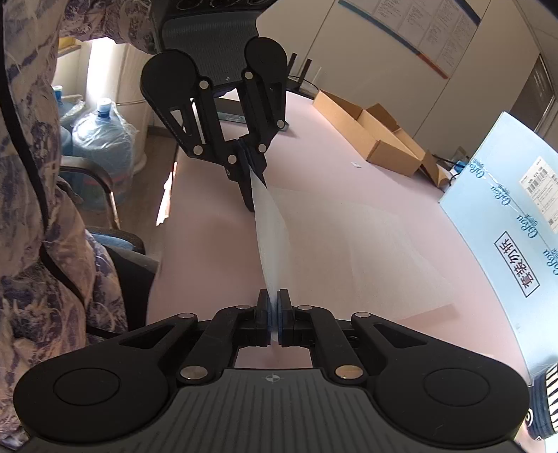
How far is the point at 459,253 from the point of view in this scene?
380 millimetres

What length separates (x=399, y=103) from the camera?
176.1 centimetres

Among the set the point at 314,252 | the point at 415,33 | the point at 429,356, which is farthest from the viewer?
the point at 415,33

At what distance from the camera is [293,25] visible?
1245 mm

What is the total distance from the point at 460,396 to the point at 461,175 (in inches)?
22.58

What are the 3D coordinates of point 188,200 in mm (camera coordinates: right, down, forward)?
(-76, -23, 214)

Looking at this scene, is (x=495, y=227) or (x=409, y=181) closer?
(x=495, y=227)

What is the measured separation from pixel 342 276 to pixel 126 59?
1.158 meters

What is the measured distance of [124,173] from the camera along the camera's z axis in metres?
0.954

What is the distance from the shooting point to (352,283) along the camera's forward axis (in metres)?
0.218

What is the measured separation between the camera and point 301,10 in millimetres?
1176

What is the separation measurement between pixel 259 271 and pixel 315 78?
5.577 ft

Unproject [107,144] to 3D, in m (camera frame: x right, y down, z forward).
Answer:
(-0.629, -0.310, 0.789)

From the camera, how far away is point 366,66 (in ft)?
4.927

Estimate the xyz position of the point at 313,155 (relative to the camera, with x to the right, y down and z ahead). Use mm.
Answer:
(52, -106, 382)

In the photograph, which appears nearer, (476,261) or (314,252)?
(314,252)

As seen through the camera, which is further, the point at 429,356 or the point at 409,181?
the point at 409,181

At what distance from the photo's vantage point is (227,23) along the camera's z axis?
0.158 metres

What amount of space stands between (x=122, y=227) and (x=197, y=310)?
1.065 m

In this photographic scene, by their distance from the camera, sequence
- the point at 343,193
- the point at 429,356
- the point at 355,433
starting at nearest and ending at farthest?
the point at 355,433 → the point at 429,356 → the point at 343,193

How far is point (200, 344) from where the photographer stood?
2.73 inches

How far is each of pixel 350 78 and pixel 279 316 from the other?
6.113 feet

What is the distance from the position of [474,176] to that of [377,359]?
0.546 metres
